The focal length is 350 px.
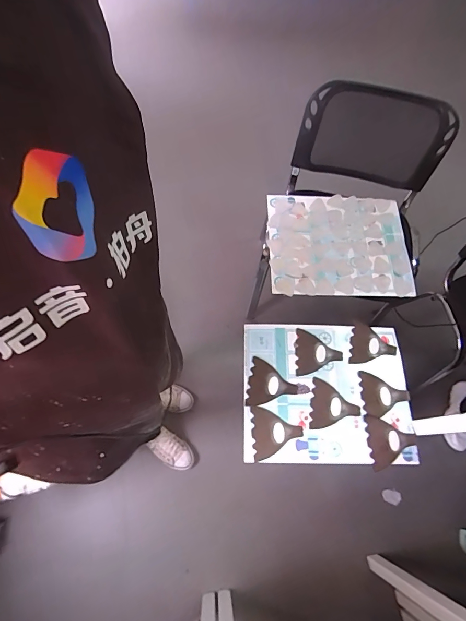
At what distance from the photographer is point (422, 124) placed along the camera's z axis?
1100 millimetres

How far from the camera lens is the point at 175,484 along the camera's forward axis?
4.170ft

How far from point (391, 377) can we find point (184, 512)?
2.742 ft

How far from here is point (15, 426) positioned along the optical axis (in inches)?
14.85

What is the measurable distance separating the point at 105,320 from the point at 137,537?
3.900 feet

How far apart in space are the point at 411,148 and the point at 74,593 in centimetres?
176.8

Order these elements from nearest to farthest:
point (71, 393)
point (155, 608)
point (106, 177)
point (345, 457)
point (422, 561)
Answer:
point (106, 177) < point (71, 393) < point (345, 457) < point (155, 608) < point (422, 561)

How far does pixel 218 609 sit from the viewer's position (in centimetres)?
102.2

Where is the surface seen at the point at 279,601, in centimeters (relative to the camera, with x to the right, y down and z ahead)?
(15.1, 94.1, 113.6)

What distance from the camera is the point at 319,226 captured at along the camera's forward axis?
1224 millimetres

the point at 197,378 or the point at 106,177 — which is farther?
the point at 197,378

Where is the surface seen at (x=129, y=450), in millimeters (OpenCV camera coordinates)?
(-187, 253, 636)

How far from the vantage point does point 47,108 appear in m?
0.21

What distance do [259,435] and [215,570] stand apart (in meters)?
0.57

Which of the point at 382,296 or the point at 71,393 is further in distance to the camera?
the point at 382,296

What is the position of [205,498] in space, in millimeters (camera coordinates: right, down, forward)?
(-99, 670, 1253)

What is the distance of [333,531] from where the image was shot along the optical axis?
1225 mm

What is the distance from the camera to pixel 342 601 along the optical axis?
1.16m

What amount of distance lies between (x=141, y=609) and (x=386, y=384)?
39.90 inches

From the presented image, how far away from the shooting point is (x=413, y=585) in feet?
3.12

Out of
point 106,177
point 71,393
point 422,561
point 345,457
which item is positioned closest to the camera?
point 106,177

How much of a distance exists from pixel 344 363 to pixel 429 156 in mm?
736

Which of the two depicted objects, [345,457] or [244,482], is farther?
[244,482]
